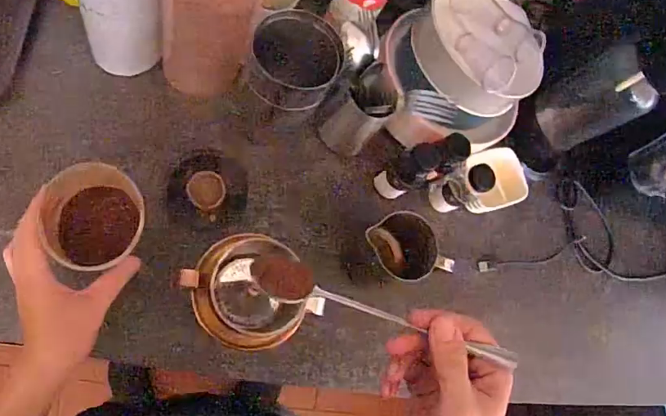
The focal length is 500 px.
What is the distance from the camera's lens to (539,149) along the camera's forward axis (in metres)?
0.703

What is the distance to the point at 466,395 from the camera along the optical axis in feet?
0.981

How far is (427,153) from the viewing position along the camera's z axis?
549 mm

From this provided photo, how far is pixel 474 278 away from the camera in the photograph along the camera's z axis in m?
0.625

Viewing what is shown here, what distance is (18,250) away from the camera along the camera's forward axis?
363 millimetres

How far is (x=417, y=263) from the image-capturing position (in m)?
0.578

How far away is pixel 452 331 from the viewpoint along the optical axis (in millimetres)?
319

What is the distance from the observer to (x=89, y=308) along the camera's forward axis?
1.254ft

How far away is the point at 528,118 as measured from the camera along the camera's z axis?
69.8 centimetres
